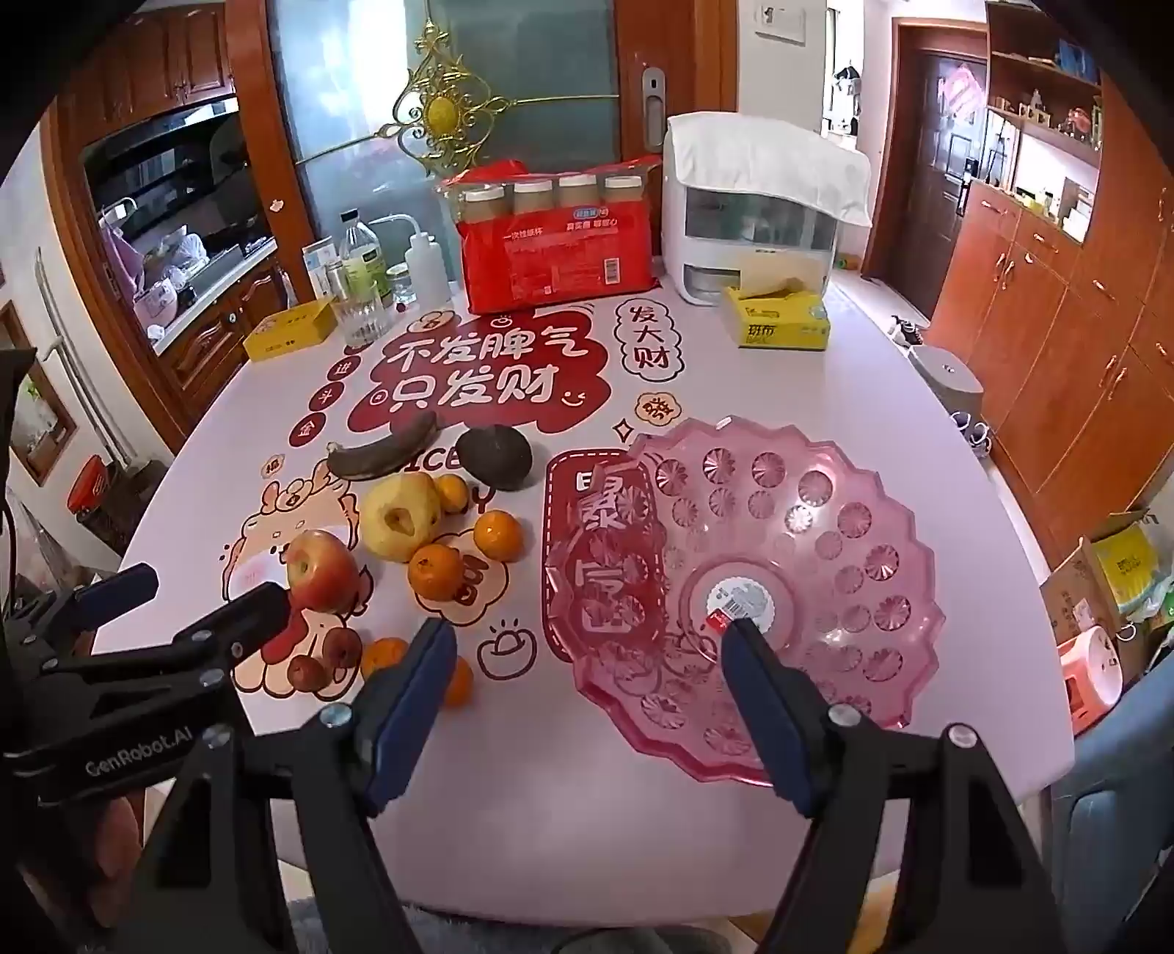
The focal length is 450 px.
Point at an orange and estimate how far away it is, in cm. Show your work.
Location: (499, 538)
Edges: (498, 510), (498, 561)
Size in the image = 561 − 510 = 51 px
Physical size ≈ 3.9 cm
Distance = focal length × physical size / size in the image = 450 × 3.9 / 51 = 34.4 cm
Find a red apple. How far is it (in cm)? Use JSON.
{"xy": [320, 564], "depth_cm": 30.2}
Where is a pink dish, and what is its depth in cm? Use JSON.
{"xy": [727, 521], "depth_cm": 35.3}
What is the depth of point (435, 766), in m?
0.258
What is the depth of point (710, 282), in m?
0.574
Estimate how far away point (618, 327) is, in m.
0.580
